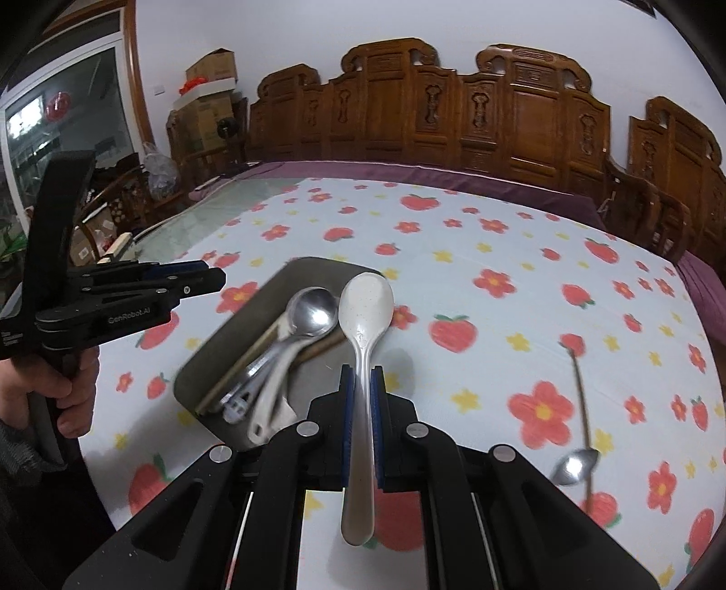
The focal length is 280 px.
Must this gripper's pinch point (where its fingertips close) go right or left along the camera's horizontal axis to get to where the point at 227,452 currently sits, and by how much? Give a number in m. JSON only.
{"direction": "left", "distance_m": 0.040}

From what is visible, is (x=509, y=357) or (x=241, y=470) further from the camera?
(x=509, y=357)

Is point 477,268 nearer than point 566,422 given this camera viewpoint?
No

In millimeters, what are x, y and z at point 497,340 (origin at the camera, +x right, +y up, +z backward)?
(140, -35, -264)

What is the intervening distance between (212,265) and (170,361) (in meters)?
0.21

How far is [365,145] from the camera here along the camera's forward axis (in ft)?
4.09

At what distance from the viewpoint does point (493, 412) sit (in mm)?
208

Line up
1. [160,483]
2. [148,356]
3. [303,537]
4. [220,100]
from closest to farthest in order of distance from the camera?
[303,537]
[160,483]
[148,356]
[220,100]

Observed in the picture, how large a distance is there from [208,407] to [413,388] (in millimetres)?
192

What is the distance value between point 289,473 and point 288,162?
68.07 inches

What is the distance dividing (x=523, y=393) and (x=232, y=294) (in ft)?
1.24

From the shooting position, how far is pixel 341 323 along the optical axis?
0.15m

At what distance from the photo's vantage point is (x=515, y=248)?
1.266 feet

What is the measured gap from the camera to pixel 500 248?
38.9cm

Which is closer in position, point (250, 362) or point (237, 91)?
point (250, 362)

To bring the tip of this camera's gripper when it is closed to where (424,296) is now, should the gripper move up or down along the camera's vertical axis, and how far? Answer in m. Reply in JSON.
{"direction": "up", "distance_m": 0.048}

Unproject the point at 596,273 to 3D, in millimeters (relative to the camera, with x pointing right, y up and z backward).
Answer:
(371, 51, -324)

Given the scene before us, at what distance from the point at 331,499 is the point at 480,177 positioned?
115.1 centimetres

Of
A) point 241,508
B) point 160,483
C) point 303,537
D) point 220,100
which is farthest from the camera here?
point 220,100

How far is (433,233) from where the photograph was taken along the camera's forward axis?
432mm

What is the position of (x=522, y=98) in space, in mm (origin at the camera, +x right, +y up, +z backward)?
(670, 862, -772)

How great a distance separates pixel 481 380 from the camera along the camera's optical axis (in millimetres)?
233

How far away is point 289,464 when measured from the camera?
0.06 metres

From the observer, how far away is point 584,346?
9.33 inches

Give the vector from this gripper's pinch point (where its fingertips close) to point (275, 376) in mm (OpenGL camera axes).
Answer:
(-76, -24, -100)

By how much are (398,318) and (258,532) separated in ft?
0.89

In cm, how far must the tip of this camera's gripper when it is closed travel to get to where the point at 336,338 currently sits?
15.8
